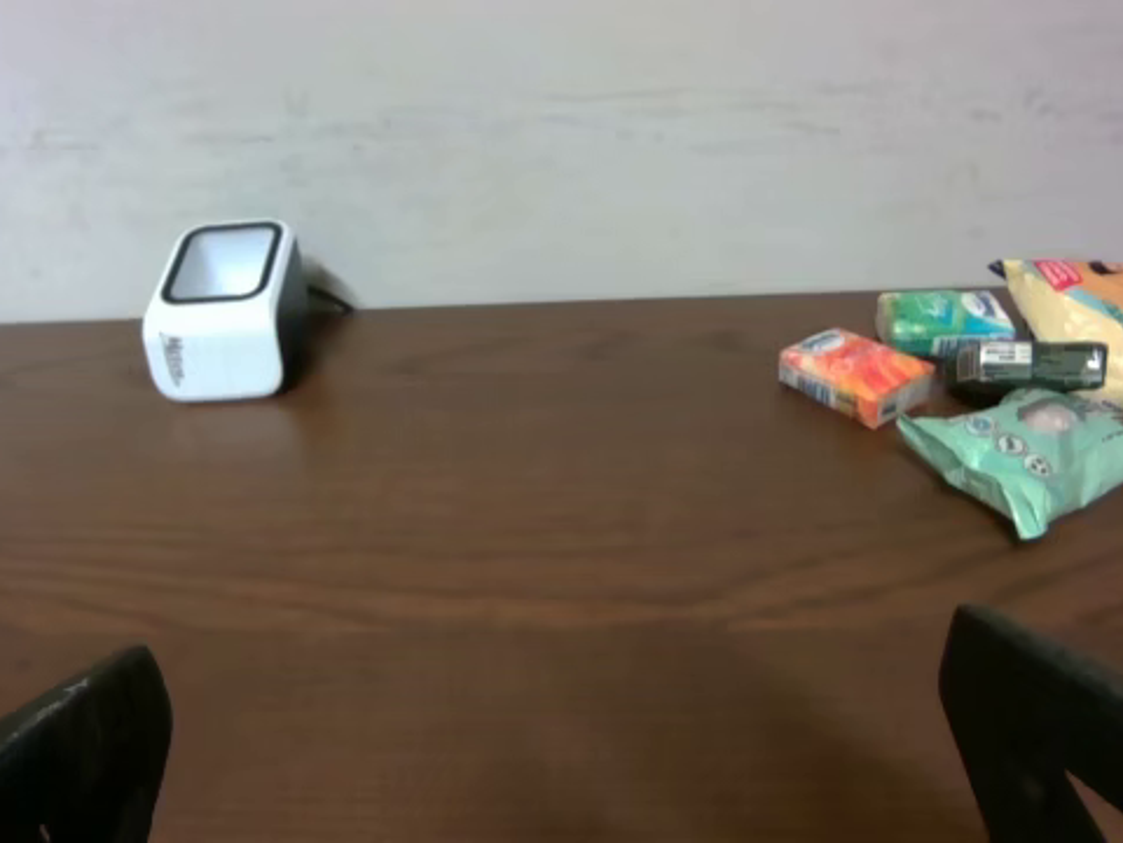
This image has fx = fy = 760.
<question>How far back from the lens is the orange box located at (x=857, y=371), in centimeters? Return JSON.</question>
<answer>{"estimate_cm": 43.0}</answer>
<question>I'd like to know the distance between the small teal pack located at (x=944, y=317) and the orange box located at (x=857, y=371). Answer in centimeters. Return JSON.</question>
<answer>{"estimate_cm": 9.5}</answer>
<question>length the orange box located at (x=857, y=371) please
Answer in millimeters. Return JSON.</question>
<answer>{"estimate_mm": 82}</answer>
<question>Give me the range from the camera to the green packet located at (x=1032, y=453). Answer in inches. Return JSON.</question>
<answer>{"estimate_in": 13.8}</answer>
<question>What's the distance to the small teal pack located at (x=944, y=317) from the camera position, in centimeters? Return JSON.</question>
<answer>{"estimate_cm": 47.6}</answer>
